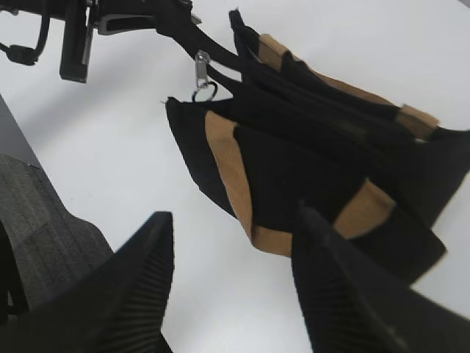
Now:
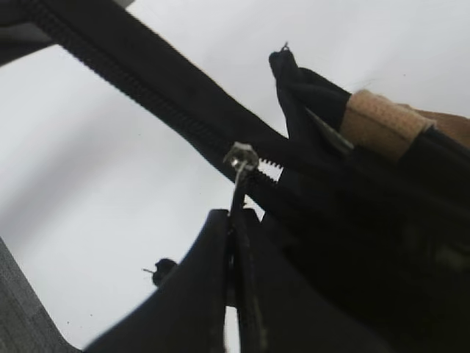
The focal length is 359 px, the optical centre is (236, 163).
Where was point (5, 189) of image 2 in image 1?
[35, 107]
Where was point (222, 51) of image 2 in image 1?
[214, 33]
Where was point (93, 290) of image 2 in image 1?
[94, 181]
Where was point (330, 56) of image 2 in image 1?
hidden
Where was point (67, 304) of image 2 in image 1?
[73, 189]
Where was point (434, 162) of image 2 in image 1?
[301, 70]
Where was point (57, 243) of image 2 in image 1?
[71, 148]
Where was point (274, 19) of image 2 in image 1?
[253, 18]
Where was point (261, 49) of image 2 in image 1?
hidden
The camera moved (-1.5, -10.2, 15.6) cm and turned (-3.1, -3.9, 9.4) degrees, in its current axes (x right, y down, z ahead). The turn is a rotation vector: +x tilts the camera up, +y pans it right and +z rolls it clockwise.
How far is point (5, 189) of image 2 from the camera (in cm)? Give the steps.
Same point in image 1: (35, 107)
Lens distortion: small
With the camera's turn undone = (35, 107) rotated by (3.1, 3.9, -9.4) degrees = (57, 120)
Parallax in y = 120 - 189 = -69 px
Pixels from centre = 120 - 163 = -43 px
Depth = (focal length × move down - pixels from centre × move ahead) / parallax = (359 × (-10.2) - (-43) × 15.6) / (-69) = (-3661.8 - (-670.8)) / (-69) = -2991 / (-69) = 43.3 cm
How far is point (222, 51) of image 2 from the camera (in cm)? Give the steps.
Same point in image 1: (214, 33)
Lens distortion: small
With the camera's turn undone = (214, 33) rotated by (3.1, 3.9, -9.4) degrees = (215, 15)
Parallax in y = 15 - 51 = -36 px
Pixels from centre = 15 - 163 = -148 px
Depth = (focal length × move down - pixels from centre × move ahead) / parallax = (359 × (-10.2) - (-148) × 15.6) / (-36) = (-3661.8 - (-2308.8)) / (-36) = -1353 / (-36) = 37.6 cm
